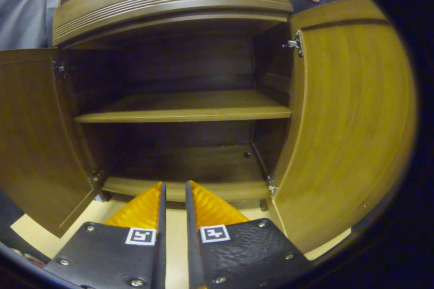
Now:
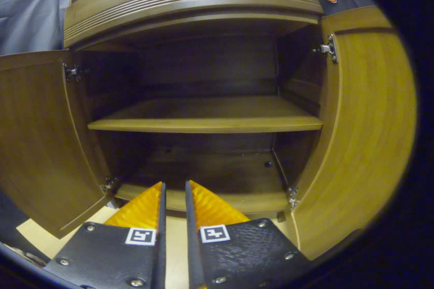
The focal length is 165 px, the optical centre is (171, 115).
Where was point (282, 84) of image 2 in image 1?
[258, 78]
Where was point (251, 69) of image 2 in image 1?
[229, 65]
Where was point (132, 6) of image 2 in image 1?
[117, 9]
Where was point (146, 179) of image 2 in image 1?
[132, 172]
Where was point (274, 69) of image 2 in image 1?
[251, 64]
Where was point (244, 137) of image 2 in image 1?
[224, 129]
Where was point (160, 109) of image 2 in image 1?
[142, 103]
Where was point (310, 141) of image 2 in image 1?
[283, 130]
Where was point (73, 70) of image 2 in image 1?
[61, 67]
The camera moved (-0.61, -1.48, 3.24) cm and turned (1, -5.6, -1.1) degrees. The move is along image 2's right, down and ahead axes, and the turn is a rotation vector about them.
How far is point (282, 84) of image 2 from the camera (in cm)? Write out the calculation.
Match in image 1: (258, 78)
Lens distortion: too large to triangulate
Estimated depth: about 43.2 cm
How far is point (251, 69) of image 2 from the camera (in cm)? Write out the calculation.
Match in image 1: (229, 65)
Lens distortion: too large to triangulate
Estimated depth: about 47.3 cm
